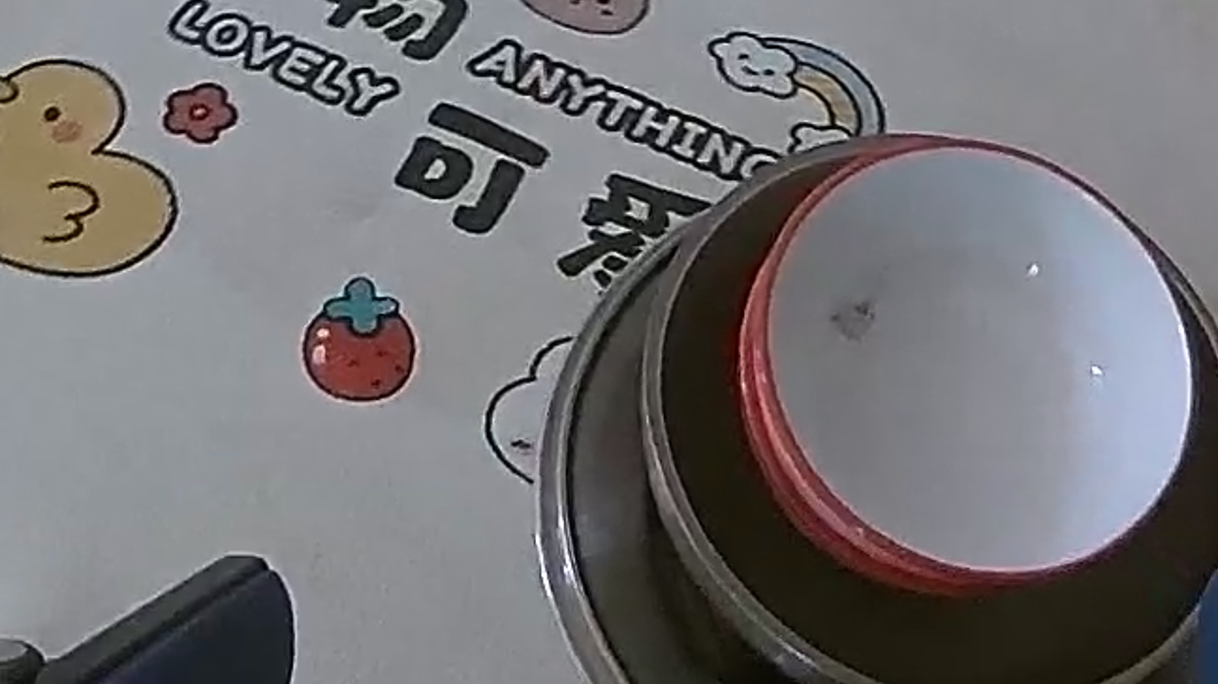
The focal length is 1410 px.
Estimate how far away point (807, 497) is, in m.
0.25
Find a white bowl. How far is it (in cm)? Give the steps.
Location: (965, 346)
Edge pixels: (914, 149), (1021, 577)
Size in the image = √((1021 − 914)² + (577 − 149)²) = 441 px
Actual size ≈ 9.0 cm
Depth = focal length × actual size / size in the image = 1410 × 9.0 / 441 = 28.8 cm
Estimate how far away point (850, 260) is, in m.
0.28
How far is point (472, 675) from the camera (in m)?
0.29
